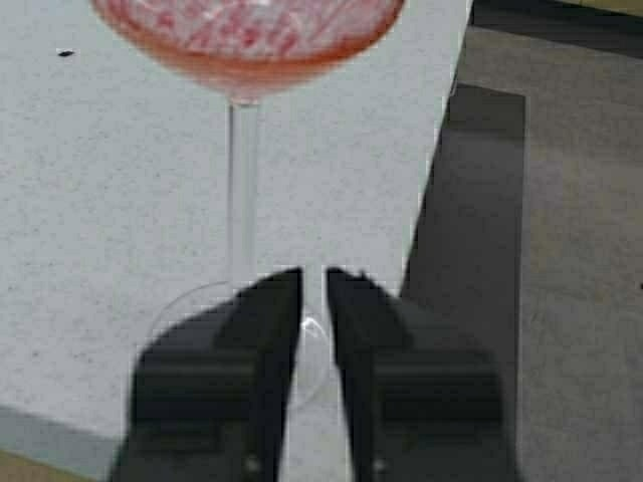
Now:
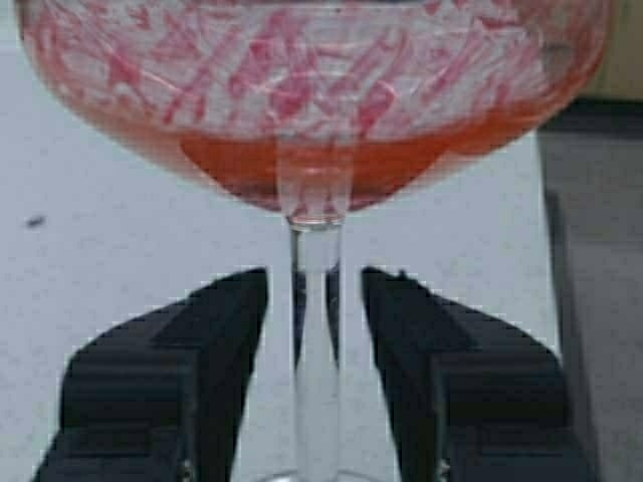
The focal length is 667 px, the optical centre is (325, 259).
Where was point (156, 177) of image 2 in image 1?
hidden
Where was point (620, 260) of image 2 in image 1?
[569, 163]
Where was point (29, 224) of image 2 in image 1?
[61, 55]
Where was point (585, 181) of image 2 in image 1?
[550, 86]
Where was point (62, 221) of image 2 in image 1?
[86, 56]
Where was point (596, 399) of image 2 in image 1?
[525, 282]
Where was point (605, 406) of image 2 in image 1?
[531, 289]
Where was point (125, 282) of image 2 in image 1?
[139, 103]
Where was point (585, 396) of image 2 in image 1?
[515, 279]
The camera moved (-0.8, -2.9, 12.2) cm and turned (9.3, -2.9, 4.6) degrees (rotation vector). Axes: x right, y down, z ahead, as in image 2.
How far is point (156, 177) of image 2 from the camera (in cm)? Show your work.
Match in image 1: hidden, so can't triangulate
Depth ≈ 38.8 cm
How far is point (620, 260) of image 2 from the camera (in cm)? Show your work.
Match in image 1: (569, 163)
Lens distortion: small
With the camera's turn undone = (569, 163) rotated by (-9.3, 2.9, -4.6) degrees = (600, 250)
Shift in x = 600 − 620 = -20 px
Pixels from centre = 600 − 325 = 275 px
Depth = (focal length × move right − pixels from centre × move ahead) ÷ shift = (667 × (-0.8) − 275 × 12.2) ÷ (-20) = (-533.6 − 3355) ÷ (-20) = -3888.6 ÷ (-20) = 194.4 cm
